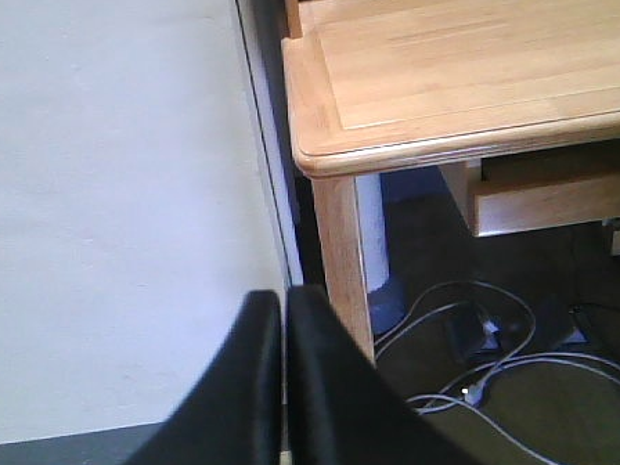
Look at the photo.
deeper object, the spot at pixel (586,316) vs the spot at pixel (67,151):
The spot at pixel (586,316)
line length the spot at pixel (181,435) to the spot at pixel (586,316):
143.5 centimetres
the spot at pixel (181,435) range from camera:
7.7 centimetres
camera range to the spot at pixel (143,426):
115.5 centimetres
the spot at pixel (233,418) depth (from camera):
8.0 centimetres
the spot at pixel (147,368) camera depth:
108.0 centimetres
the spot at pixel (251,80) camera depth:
83.3 centimetres
